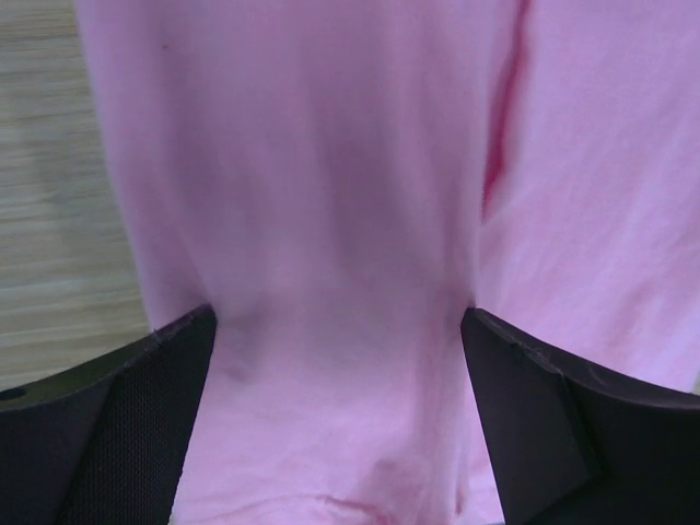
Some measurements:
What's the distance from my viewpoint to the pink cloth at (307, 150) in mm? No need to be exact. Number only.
131
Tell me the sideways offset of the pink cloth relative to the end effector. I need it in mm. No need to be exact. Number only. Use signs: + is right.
-10
